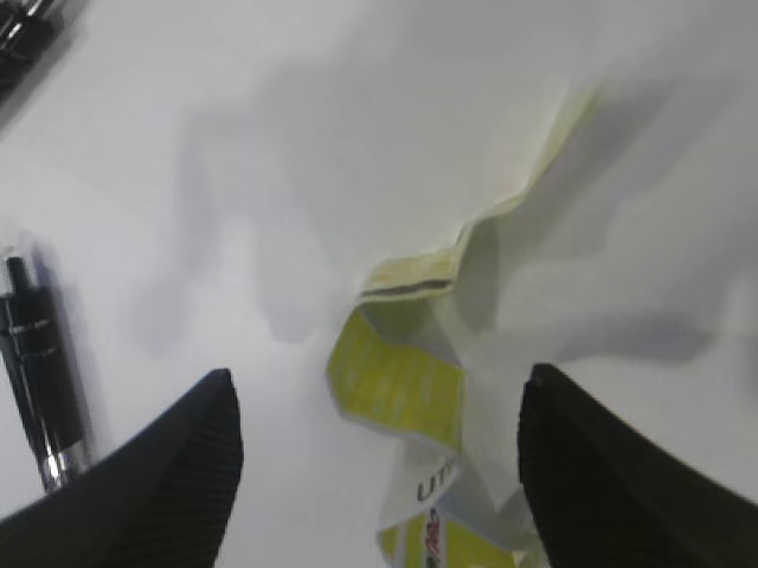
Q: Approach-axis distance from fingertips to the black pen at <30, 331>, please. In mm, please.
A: Around 30 mm.
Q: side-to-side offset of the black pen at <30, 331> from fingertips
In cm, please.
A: Left by 8.7 cm.
